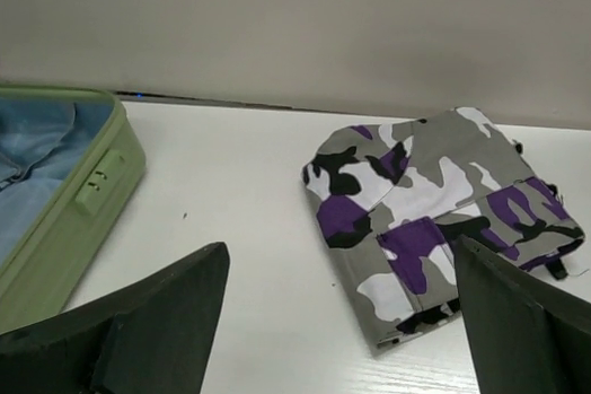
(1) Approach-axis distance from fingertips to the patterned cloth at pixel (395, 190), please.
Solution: It's 26.7 cm.
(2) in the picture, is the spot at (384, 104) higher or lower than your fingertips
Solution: The spot at (384, 104) is higher in the picture.
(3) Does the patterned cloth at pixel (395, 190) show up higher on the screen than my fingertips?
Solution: Yes.
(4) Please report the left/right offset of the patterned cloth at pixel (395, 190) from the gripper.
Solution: That's 5.4 cm to the right.
